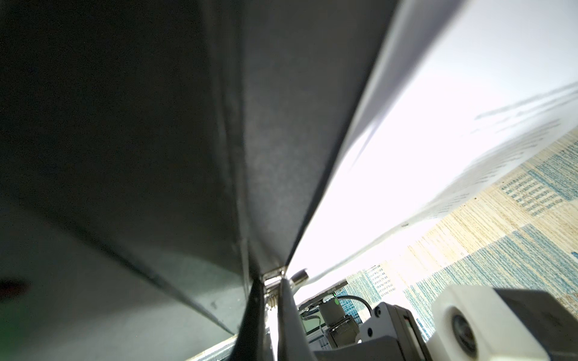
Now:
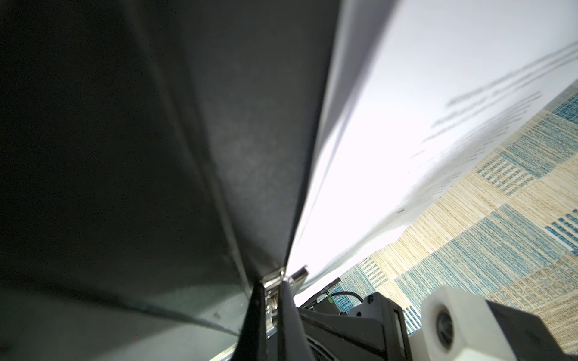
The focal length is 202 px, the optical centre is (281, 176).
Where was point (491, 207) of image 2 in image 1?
[513, 226]
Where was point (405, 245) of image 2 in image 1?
[417, 256]
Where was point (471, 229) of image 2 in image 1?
[489, 246]
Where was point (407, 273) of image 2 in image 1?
[417, 284]
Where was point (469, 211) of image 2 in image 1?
[489, 228]
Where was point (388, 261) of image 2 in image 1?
[397, 271]
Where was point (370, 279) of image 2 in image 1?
[377, 287]
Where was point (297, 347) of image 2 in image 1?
on the gripper
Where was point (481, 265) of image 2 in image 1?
[497, 285]
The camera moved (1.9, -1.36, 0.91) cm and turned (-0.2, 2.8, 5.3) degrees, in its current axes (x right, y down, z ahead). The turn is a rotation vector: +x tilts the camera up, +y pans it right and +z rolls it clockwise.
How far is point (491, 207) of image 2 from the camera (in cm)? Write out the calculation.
Match in image 1: (513, 226)
Lens distortion: small
Without the rotation = (513, 226) rotated by (0.2, -2.8, -5.3) degrees = (494, 203)
Parallax in y = 203 − 207 = -4 px, too small to triangulate
Depth ≈ 57.0 cm
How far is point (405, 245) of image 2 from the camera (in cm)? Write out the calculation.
Match in image 1: (417, 256)
Lens distortion: small
Without the rotation = (417, 256) rotated by (0.2, -2.8, -5.3) degrees = (409, 241)
Parallax in x = 409 − 405 = 4 px, too small to triangulate
Depth ≈ 70.5 cm
